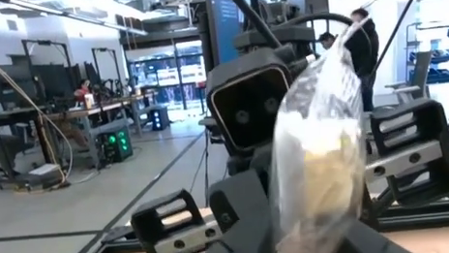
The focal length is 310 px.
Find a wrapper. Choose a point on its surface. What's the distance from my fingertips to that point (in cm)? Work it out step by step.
Where the fingertips would meet: pixel (290, 212), depth ≈ 11.0 cm
Wrapper: pixel (318, 145), depth ≈ 6.1 cm
Ahead = object depth − fingertip depth = 6.1 − 11.0 = -4.9 cm
Right of the fingertips ≈ 0.1 cm
Down from the fingertips ≈ -2.1 cm
Total distance = √(ahead² + right² + down²) = √((-4.9)² + 0.1² + (-2.1)²) = 5.3 cm
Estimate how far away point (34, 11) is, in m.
4.450
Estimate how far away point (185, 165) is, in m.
4.112
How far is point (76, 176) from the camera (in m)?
4.181
